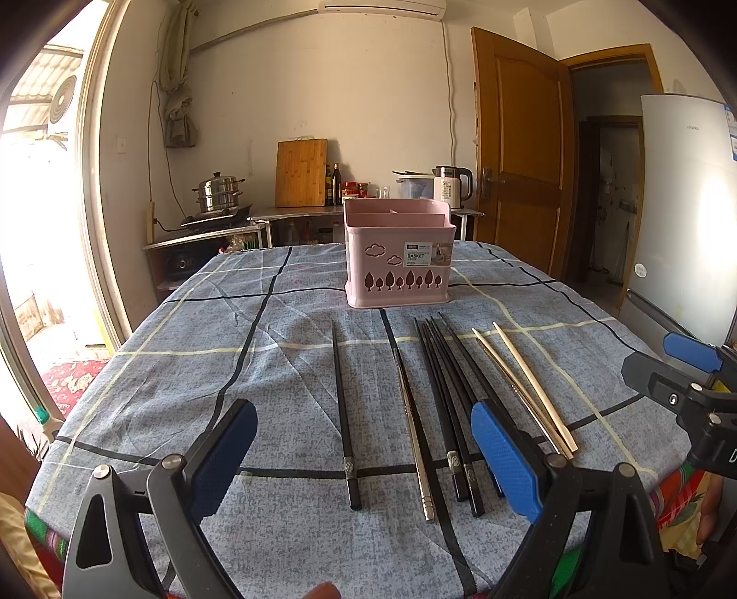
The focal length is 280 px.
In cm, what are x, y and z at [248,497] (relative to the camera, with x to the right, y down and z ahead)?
(-7.4, 11.2, 14.5)

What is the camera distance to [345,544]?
12.3 cm

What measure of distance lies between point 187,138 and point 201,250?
0.835 meters

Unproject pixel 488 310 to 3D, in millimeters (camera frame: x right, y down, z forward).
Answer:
(171, -16, 369)

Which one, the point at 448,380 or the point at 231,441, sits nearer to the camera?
the point at 231,441

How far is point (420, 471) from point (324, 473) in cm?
6.3

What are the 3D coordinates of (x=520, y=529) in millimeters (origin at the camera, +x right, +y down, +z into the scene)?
(95, 126, 119)

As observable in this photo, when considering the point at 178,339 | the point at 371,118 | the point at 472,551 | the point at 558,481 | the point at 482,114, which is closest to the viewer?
the point at 558,481

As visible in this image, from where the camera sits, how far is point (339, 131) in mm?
1476

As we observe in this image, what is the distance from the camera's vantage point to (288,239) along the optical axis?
1.613 metres

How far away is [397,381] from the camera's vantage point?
255 mm

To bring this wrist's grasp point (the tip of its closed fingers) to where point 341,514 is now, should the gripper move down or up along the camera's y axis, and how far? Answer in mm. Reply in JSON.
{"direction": "down", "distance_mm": 80}

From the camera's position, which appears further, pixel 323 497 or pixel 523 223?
pixel 523 223

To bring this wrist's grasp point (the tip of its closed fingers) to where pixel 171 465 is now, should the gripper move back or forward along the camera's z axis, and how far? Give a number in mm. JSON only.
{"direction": "back", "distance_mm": 71}

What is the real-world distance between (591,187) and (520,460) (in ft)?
11.824

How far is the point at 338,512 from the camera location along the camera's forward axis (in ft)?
0.467

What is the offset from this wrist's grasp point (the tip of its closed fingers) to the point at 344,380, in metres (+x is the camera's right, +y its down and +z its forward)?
(-0.019, 0.018, 0.125)

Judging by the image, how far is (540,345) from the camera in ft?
0.958

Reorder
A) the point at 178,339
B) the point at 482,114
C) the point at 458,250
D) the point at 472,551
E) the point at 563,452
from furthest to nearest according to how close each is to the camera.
1. the point at 482,114
2. the point at 458,250
3. the point at 178,339
4. the point at 563,452
5. the point at 472,551

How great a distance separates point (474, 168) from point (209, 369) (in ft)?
6.551

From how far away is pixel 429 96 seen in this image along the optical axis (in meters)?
1.385

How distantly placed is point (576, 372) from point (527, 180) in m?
1.634

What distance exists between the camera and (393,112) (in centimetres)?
143.7

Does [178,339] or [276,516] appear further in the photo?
[178,339]

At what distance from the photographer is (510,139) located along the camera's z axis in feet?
4.050

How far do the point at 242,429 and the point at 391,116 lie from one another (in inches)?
75.84

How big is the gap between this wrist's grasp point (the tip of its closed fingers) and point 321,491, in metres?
0.081
